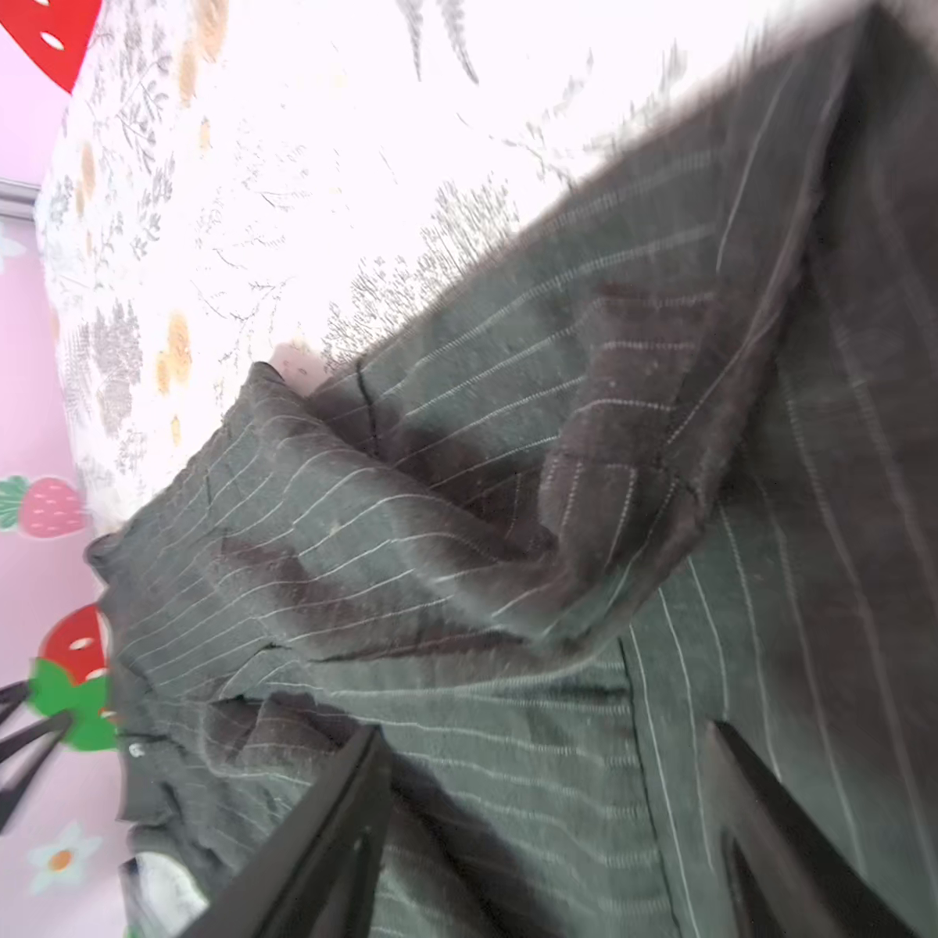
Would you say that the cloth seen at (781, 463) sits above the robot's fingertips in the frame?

yes

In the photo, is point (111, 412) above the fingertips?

yes

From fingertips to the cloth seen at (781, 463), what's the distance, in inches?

2.7

